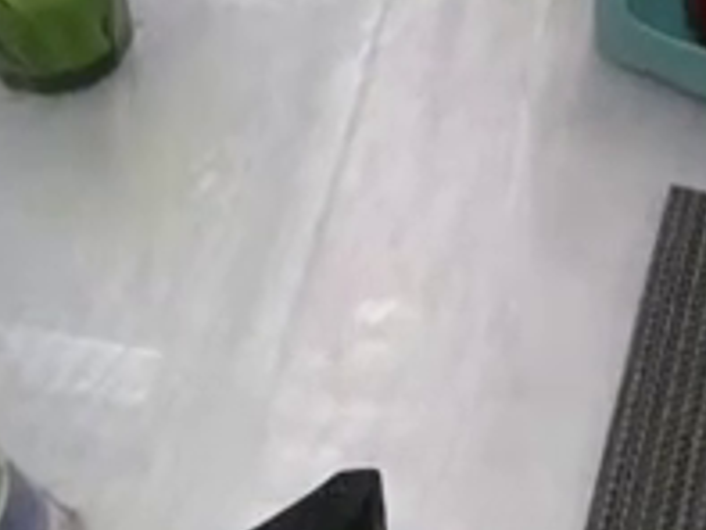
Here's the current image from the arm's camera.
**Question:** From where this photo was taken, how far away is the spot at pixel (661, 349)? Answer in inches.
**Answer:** Estimated at 17.8 inches.

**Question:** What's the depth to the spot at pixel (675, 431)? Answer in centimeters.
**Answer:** It's about 43.5 centimeters away.

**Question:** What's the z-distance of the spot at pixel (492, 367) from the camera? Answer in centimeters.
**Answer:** 45.3 centimeters or so.

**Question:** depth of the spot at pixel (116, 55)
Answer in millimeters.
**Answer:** Its depth is about 528 millimeters.

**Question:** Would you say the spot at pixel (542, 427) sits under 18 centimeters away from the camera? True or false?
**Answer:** False

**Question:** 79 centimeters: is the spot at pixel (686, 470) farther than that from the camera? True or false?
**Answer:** False

